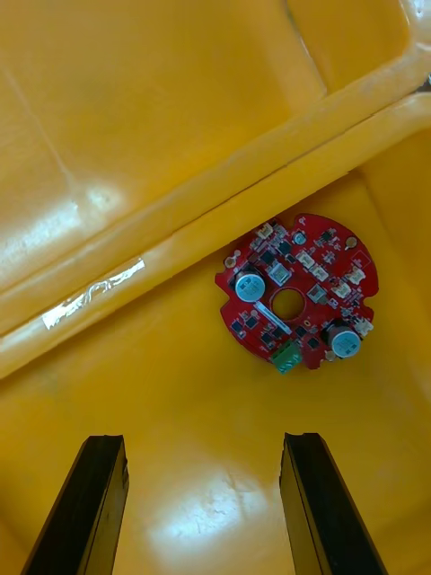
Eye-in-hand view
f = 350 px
The breadth of the circuit board @ x=332, y=274 is about 9 centimetres.
